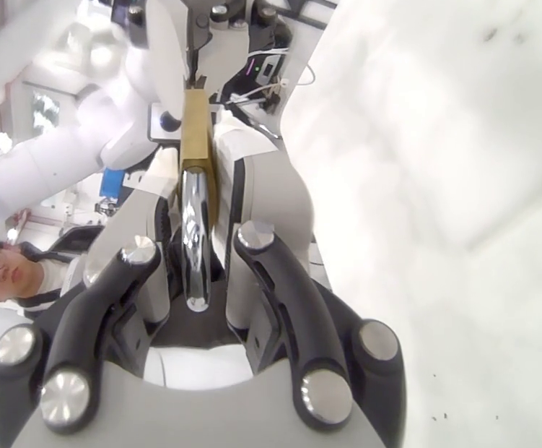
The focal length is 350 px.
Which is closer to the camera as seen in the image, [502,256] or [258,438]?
[258,438]

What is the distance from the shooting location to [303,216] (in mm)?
94

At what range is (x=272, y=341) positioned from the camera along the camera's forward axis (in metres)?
0.083

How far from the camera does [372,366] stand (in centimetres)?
7.8

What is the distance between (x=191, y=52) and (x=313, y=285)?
4.52 inches

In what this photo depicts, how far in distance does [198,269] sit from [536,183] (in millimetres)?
216

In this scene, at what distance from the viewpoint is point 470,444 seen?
0.783 feet

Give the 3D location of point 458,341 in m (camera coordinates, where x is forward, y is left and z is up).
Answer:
(0.256, -0.120, -0.074)

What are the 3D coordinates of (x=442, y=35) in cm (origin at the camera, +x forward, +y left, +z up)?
(29.3, -14.7, 15.8)

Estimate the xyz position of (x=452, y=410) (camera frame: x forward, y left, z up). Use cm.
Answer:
(25.3, -11.2, -11.6)

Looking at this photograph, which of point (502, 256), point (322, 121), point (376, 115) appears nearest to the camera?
point (502, 256)

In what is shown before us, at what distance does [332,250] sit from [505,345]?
0.191 metres

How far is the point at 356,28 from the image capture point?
42.0 cm

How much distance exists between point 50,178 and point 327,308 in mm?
471

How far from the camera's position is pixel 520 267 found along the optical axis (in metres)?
0.225

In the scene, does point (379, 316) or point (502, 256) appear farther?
point (379, 316)

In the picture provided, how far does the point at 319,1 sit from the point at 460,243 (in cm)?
120.8

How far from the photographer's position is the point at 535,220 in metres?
0.219

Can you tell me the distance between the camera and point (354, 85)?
40.8cm

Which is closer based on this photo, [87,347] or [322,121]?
[87,347]

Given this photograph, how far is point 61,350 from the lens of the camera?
63 mm

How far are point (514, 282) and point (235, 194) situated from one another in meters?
0.206

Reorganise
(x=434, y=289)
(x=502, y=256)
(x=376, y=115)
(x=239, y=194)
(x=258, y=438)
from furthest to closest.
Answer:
1. (x=376, y=115)
2. (x=434, y=289)
3. (x=502, y=256)
4. (x=239, y=194)
5. (x=258, y=438)
